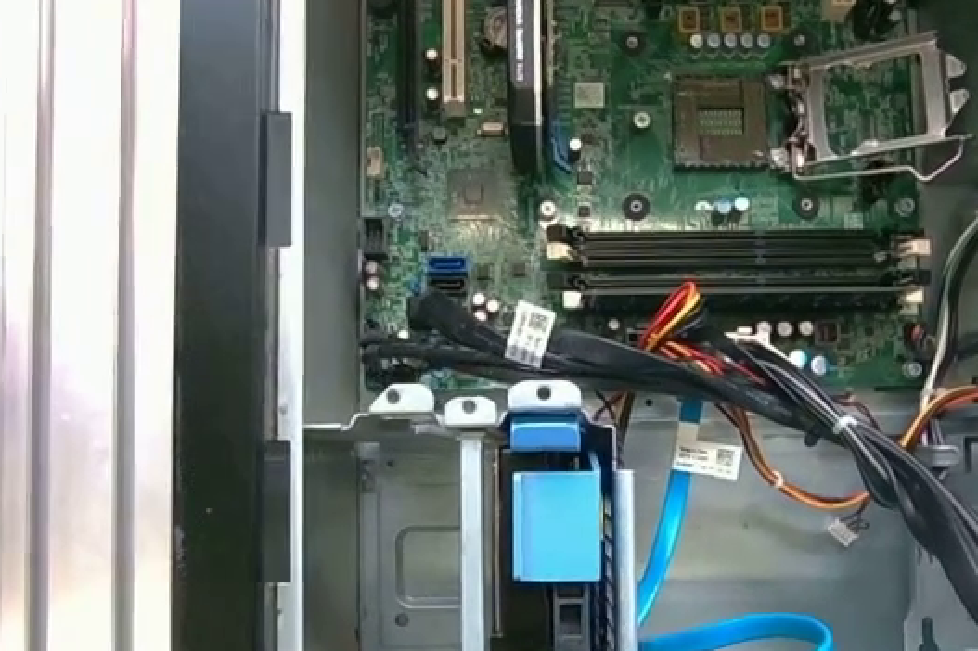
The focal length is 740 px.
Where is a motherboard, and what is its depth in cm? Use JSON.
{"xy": [583, 121], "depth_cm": 32.8}
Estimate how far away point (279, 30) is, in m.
0.172
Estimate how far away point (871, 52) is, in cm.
31.4
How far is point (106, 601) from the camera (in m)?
0.335
